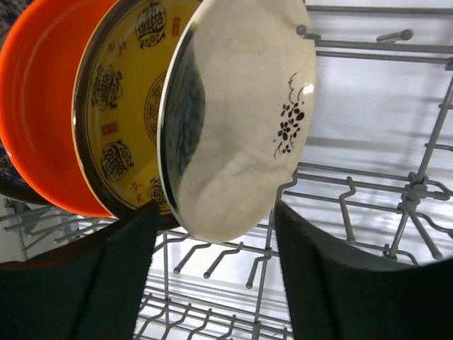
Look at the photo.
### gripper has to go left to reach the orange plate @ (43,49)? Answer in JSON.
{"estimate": true}

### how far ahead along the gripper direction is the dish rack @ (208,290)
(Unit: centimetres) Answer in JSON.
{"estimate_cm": 2.3}

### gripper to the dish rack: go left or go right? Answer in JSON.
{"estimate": "left"}

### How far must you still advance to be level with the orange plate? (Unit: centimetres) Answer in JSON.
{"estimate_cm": 5.3}

